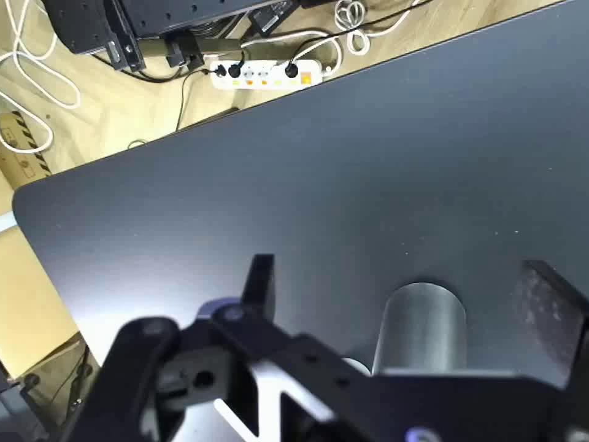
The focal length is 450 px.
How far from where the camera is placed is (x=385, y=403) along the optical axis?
7.6 centimetres

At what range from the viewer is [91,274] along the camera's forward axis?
2.331 feet

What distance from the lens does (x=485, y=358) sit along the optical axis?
55.4cm

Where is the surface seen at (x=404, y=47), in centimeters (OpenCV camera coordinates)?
(30.3, -47.7, 123.0)

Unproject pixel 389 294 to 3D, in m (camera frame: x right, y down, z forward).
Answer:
(0.119, 0.093, 0.558)

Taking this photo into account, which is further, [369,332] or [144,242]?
[144,242]

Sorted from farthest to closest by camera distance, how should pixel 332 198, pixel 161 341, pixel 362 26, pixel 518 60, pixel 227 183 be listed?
1. pixel 362 26
2. pixel 227 183
3. pixel 332 198
4. pixel 518 60
5. pixel 161 341

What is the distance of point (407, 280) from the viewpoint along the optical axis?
0.54 meters

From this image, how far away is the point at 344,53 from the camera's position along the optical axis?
4.212 ft

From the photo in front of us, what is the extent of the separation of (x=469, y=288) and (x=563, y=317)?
1.373 feet

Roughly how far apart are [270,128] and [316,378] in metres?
0.46

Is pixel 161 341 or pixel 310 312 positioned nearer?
pixel 161 341

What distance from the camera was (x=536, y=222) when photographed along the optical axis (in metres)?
0.47

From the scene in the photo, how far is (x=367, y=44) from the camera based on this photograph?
1249 millimetres

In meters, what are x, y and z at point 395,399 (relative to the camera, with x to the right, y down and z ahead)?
(0.018, 0.031, 0.078)

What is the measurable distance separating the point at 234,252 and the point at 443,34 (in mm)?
924

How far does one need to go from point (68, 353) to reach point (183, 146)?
2300 mm

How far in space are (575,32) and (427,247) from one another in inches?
9.95

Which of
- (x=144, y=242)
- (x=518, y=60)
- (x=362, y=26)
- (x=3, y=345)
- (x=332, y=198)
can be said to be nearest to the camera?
(x=518, y=60)

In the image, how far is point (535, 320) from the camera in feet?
0.47

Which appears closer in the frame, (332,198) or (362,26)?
(332,198)

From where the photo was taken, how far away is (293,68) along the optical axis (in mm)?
1303

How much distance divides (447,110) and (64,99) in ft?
5.76
